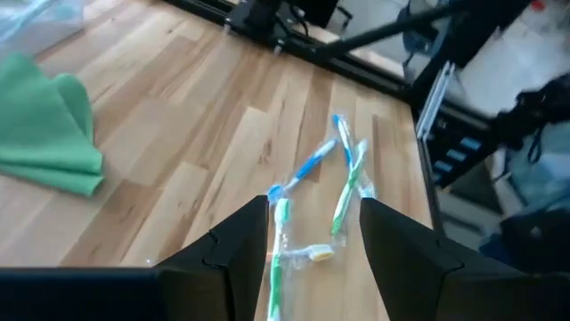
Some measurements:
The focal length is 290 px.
**Check whether the distance from the camera to the point at 498,188 exceeds 5 m.
(A) Yes
(B) No**
B

**How far apart are the point at 498,188 and the point at 55,114 in real space, point to point?
(A) 3.24 m
(B) 1.64 m
(C) 0.42 m
(D) 0.83 m**
A

**Give me the range from the camera to the point at 401,68.
(A) 0.76 m
(B) 0.49 m
(C) 0.20 m
(D) 0.31 m**
A

**how far apart the point at 401,68 and the point at 230,176
(A) 0.30 m
(B) 1.24 m
(C) 0.60 m
(D) 2.54 m**
C

**What distance is the point at 262,122 from the camera at?
(A) 0.45 m
(B) 0.80 m**
A

